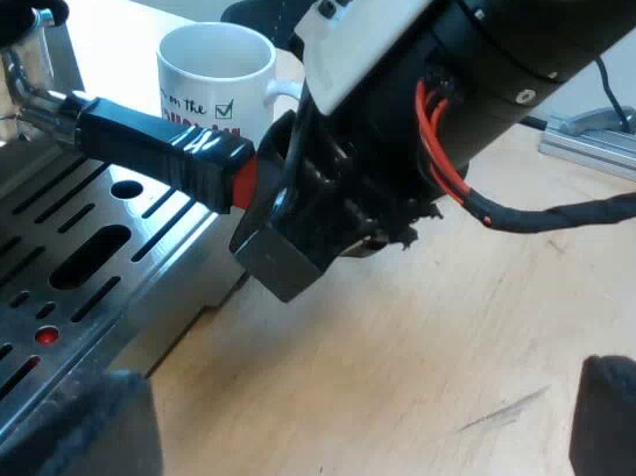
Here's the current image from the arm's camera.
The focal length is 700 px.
Seen from the camera, the spot at (384, 356) lies at a depth of 424 millimeters.
The depth of the handle at (153, 140) is 285 millimeters.
The image puts the slotted drip grate at (135, 217) at a depth of 412 millimeters.
For the spot at (218, 105) versus the spot at (389, 207), closer to the camera is the spot at (389, 207).
